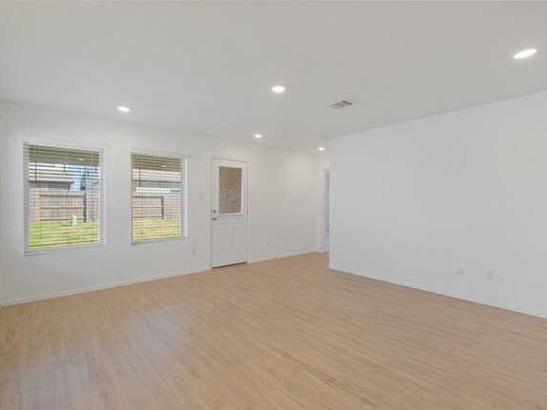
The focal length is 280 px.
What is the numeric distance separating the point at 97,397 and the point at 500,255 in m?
4.36

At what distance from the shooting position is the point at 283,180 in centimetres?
650

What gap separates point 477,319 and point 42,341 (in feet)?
14.6

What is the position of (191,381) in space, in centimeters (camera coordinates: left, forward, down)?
(59, 202, 128)

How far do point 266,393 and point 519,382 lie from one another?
182 cm

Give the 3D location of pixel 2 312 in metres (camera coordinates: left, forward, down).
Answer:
(3.13, 3.17, 1.24)

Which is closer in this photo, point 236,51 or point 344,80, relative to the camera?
point 236,51

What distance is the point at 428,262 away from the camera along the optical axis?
13.7 ft

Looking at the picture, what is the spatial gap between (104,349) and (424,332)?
3.01 metres

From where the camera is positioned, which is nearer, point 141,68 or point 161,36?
point 161,36

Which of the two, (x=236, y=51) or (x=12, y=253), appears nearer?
(x=236, y=51)

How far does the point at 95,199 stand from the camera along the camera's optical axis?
161 inches

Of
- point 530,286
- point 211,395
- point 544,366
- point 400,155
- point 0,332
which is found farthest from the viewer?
point 400,155

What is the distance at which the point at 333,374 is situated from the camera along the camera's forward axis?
2111 mm

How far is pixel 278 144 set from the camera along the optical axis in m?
6.01

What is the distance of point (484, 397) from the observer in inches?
74.7

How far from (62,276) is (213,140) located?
3214 millimetres

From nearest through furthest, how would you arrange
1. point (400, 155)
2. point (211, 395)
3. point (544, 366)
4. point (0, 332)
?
1. point (211, 395)
2. point (544, 366)
3. point (0, 332)
4. point (400, 155)

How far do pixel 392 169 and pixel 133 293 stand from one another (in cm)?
436

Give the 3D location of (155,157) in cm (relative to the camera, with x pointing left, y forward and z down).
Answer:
(199, 468, -79)

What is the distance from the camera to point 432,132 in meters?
4.09

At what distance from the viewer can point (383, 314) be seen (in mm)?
3265

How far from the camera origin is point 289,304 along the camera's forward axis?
139 inches
